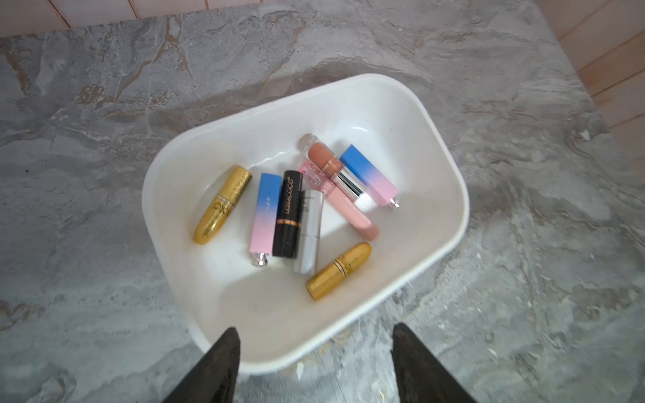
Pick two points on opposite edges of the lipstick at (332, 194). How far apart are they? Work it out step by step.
Physical size ≈ 10.5 cm
Edges: (302, 165), (376, 237)
Size in the image = sqrt((376 - 302)^2 + (237 - 165)^2) = 103 px
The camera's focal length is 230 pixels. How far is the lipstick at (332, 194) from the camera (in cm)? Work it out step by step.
Distance = focal length * physical size / size in the image = 230 * 10.5 / 103 = 23.4 cm
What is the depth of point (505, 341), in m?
0.258
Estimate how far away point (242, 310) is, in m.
0.203
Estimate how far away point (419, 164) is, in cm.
23.7
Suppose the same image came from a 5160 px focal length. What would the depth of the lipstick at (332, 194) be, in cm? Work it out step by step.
Distance = focal length * physical size / size in the image = 5160 * 10.5 / 103 = 526.0 cm
